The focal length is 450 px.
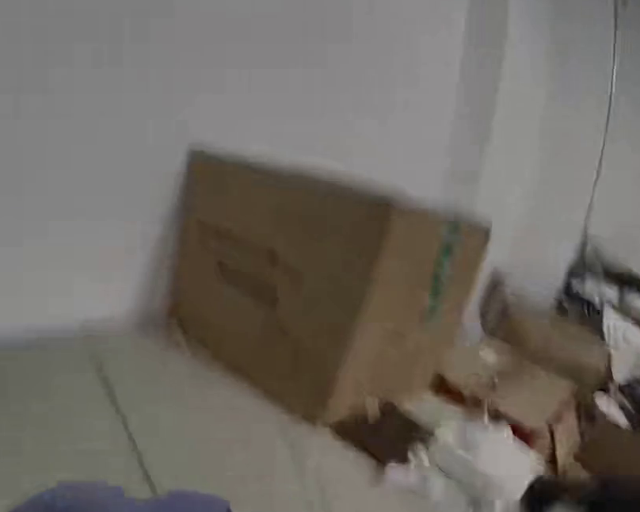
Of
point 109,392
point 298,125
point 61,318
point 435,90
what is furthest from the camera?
point 435,90

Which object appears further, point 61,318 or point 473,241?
point 473,241

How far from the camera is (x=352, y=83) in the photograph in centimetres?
154.2

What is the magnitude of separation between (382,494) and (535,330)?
1232 millimetres

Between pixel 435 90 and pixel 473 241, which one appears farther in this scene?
pixel 435 90

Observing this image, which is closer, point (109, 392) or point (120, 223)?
point (109, 392)

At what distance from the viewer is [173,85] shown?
41.76 inches

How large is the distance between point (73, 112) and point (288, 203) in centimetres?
51.3

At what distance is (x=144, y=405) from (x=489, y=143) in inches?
80.26

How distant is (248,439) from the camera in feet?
2.500

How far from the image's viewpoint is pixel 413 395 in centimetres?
117.0

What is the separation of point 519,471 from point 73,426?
0.879m

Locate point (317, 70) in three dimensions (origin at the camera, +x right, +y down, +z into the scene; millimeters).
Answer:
(22, -591, 1408)

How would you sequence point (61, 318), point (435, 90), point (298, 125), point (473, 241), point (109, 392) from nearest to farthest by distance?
point (109, 392), point (61, 318), point (473, 241), point (298, 125), point (435, 90)

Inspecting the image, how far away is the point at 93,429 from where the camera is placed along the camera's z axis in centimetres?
64.0

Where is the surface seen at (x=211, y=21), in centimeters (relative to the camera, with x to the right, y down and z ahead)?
(-23.4, -63.0, 109.2)

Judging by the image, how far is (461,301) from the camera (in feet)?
3.882

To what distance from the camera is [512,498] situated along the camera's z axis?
2.440 feet

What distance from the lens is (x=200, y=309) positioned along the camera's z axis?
1.111m

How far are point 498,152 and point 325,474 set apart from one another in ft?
6.592

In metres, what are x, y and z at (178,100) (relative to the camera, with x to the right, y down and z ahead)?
(-0.328, -0.408, 1.084)

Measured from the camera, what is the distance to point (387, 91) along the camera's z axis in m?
1.688

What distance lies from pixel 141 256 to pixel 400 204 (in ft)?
2.234
